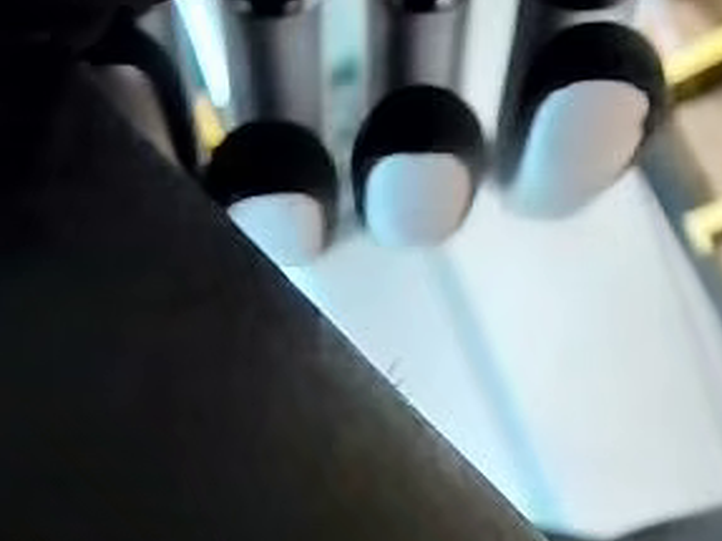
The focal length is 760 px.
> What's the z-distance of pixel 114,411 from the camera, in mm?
50mm.
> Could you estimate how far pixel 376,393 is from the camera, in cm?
6.5cm.
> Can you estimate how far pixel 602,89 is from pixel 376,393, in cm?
7.0cm.
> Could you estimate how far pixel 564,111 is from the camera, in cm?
11.8cm.
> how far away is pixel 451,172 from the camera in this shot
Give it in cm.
12.9cm.
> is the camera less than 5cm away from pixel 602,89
No.
